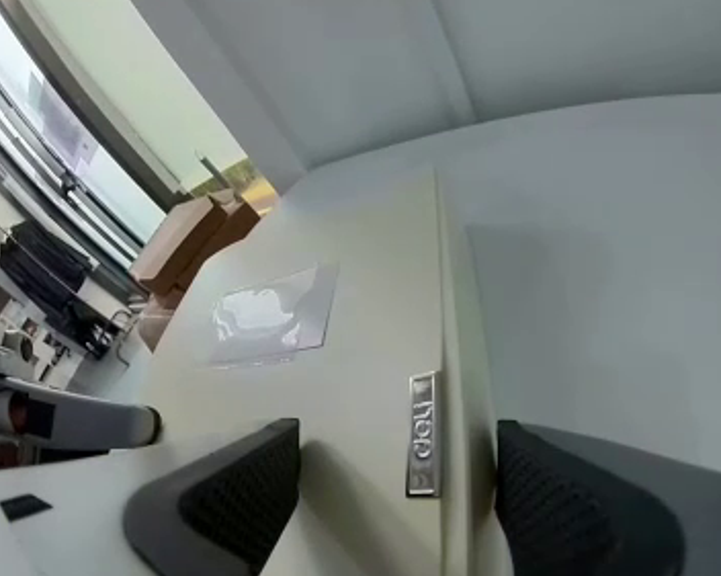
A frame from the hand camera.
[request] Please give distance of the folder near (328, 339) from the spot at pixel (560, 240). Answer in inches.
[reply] 6.3 inches.
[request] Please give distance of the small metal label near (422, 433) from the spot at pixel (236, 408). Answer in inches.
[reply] 3.3 inches.
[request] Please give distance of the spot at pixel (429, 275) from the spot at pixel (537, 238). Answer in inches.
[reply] 4.7 inches.
